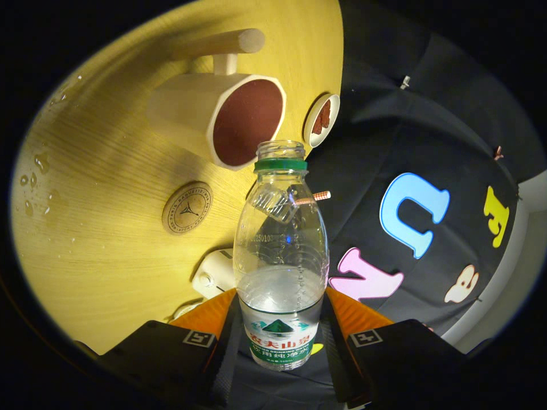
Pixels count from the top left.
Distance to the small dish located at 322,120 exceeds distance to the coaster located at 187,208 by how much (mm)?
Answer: 243 mm
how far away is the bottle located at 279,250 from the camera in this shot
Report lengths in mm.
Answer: 94 mm
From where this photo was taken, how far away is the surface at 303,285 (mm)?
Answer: 94 mm
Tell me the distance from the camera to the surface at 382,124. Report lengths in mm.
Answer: 669 mm
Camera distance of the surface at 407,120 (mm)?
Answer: 635 mm
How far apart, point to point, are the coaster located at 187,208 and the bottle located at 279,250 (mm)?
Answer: 203 mm
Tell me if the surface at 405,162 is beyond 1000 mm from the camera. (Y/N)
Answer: N
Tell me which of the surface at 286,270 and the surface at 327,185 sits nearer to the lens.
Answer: the surface at 286,270
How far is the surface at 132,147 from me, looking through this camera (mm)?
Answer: 133 mm
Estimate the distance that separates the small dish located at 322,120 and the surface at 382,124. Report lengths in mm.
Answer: 412 mm
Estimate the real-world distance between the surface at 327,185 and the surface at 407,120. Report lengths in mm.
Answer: 578 mm
